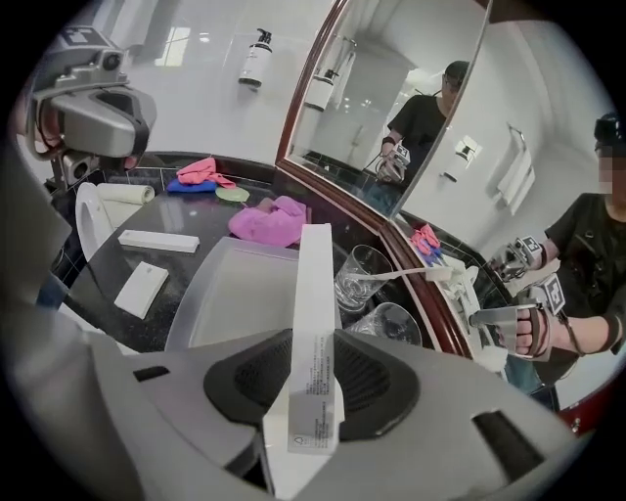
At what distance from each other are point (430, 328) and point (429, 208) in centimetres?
68.2

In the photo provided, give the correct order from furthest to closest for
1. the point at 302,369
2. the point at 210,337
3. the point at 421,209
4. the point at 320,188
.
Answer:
the point at 421,209, the point at 320,188, the point at 210,337, the point at 302,369

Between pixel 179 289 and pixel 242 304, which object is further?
pixel 179 289

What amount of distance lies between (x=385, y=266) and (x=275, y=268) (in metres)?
0.178

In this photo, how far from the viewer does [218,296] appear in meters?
0.152

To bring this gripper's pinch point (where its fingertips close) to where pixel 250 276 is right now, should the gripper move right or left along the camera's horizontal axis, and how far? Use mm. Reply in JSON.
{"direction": "left", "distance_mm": 79}

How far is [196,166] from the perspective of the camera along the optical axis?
354 millimetres

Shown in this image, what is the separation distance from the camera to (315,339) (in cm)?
10.4

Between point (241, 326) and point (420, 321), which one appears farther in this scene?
point (420, 321)

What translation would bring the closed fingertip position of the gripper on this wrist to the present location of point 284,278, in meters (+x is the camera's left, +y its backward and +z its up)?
(0.036, -0.092, 0.019)

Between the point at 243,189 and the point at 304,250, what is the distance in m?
0.448

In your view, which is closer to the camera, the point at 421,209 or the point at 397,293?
the point at 397,293

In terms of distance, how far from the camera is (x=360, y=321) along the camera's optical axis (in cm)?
19.5

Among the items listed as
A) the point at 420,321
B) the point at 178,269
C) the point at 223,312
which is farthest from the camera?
the point at 178,269

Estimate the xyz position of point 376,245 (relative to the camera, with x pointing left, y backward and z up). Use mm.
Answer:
(-129, -298, 18)

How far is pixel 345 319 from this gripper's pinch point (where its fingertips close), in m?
0.159

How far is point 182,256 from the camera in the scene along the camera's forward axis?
0.705 feet

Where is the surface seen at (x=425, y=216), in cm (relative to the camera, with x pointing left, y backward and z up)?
(-55.2, -62.3, 18.4)

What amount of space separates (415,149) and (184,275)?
451 mm

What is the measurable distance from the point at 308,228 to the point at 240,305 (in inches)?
4.60

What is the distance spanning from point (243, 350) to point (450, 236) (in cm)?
112.7

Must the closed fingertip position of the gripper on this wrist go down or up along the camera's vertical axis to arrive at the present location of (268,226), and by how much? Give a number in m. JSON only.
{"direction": "up", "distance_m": 0.109}

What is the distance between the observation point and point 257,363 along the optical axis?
62 mm

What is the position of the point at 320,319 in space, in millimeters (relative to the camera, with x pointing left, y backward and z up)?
(-4, -110, -52)

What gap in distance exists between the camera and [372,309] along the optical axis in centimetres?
26.5

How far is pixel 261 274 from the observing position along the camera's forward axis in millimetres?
193

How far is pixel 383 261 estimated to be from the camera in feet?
0.789
